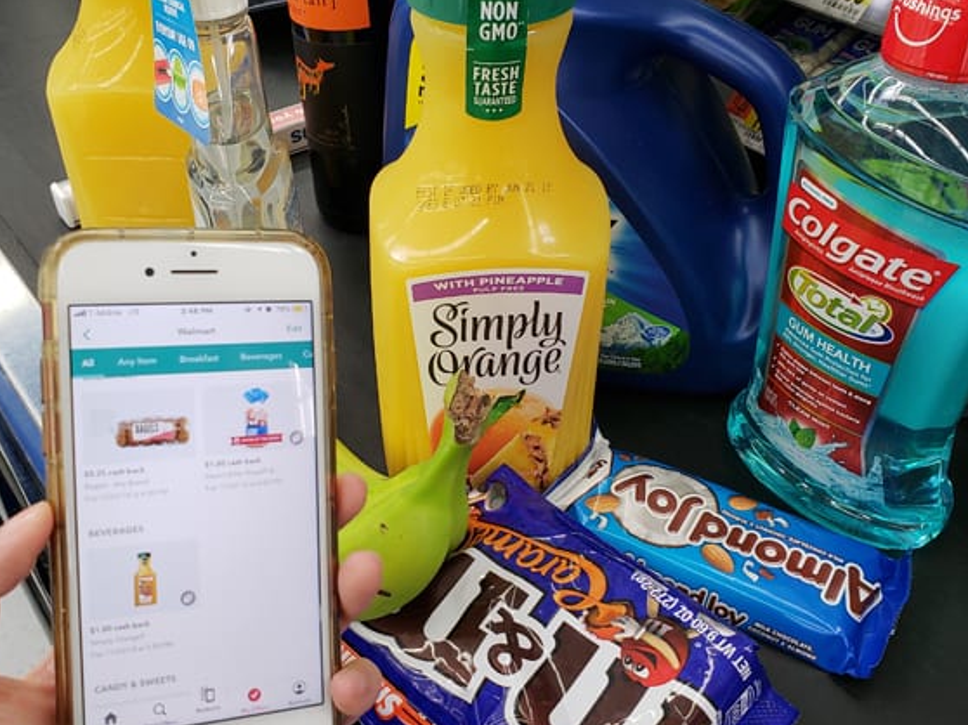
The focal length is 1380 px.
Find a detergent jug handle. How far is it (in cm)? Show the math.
Location: (741, 73)
Edges: (696, 7), (776, 196)
Apparent span = sqrt((776 - 696)**2 + (196 - 7)**2) = 205 px
Physical span ~ 7.9 cm
Depth = focal length * physical span / apparent span = 1380 * 7.9 / 205 = 53.2 cm
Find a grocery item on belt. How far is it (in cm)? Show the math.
Location: (745, 557)
Edges: (568, 474), (890, 630)
Apparent span = sqrt((890 - 568)**2 + (630 - 474)**2) = 358 px
Physical span ~ 13.3 cm
Depth = focal length * physical span / apparent span = 1380 * 13.3 / 358 = 51.3 cm
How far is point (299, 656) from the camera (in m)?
0.479
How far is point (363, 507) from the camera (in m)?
0.519
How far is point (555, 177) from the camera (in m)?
0.508
